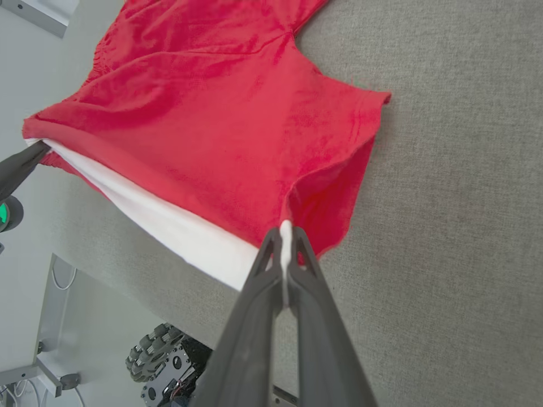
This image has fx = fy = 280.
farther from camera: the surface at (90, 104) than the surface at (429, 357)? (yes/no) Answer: yes
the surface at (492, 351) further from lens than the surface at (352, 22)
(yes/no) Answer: no
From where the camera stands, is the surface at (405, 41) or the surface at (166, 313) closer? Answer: the surface at (405, 41)
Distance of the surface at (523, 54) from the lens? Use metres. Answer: 0.132 meters
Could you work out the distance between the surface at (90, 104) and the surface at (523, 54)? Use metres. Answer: 0.325 meters
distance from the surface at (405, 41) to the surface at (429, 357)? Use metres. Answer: 0.189 meters
